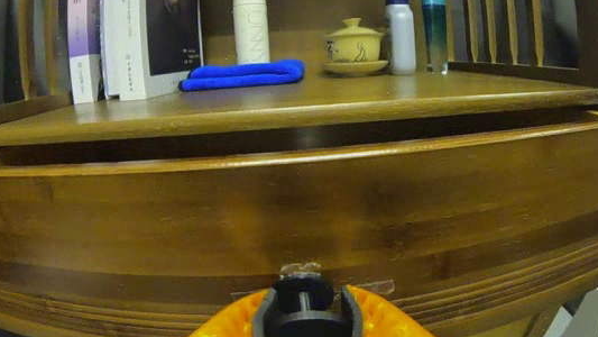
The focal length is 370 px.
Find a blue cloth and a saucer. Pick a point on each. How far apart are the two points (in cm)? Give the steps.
Blue cloth: at (275, 73), depth ≈ 40.5 cm
Saucer: at (365, 67), depth ≈ 43.9 cm
Gap in the image plane ≈ 10.8 cm
Depth gap = 43.9 - 40.5 = 3.4 cm
Straight-line distance = √(gap in the image plane² + depth gap²) = √(10.8² + 3.4²) = 11.3 cm
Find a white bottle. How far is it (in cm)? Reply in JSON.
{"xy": [249, 0], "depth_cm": 42.9}
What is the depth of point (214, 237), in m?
0.147
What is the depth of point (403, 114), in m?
0.213
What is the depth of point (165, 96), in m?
0.366
